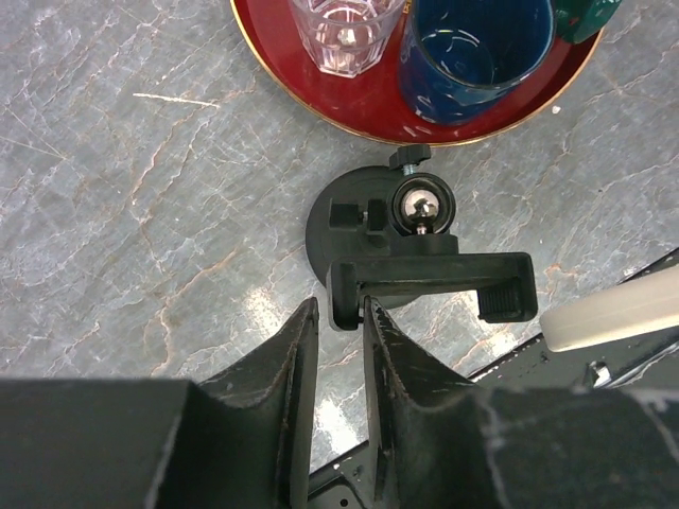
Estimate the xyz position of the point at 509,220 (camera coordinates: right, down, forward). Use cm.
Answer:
(13.3, -2.9, 33.7)

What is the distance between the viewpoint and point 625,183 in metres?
0.34

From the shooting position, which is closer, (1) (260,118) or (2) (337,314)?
(2) (337,314)

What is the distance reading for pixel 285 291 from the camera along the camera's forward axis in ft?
1.08

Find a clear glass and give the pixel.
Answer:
(340,25)

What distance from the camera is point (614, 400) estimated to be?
3.4cm

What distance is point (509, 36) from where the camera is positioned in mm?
291

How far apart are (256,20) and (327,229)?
0.583ft

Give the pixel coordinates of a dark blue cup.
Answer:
[477,54]

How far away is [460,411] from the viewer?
3.5 centimetres

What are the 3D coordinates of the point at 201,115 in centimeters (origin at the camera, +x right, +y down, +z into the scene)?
(-11.6, -11.3, 33.1)

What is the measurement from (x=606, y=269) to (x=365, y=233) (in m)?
0.20

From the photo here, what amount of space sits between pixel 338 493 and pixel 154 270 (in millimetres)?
227

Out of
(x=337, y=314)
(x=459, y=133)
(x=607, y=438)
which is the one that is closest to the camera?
(x=607, y=438)

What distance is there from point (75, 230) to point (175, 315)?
104 mm

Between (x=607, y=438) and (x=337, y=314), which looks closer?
(x=607, y=438)

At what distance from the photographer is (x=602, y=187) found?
1.115 feet

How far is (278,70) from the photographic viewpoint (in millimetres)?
327

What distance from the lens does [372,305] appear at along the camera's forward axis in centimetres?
13.6
